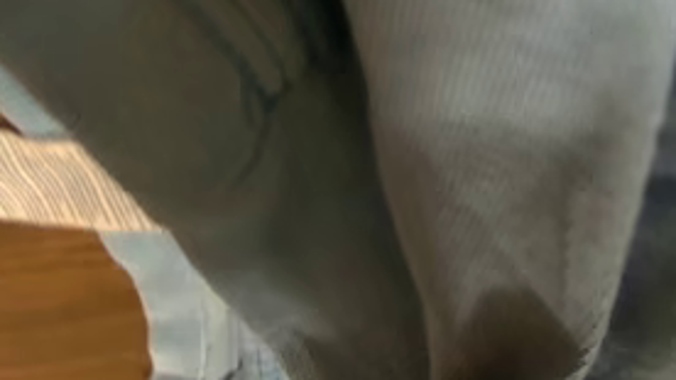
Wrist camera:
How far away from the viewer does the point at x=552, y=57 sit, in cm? 10.2 cm.
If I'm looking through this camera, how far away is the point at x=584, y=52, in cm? 10.2 cm.
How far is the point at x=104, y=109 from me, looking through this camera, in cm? 12.9 cm.
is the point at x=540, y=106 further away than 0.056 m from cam Yes.
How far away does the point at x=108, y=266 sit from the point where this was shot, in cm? 18.1 cm.
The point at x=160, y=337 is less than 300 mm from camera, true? Yes.
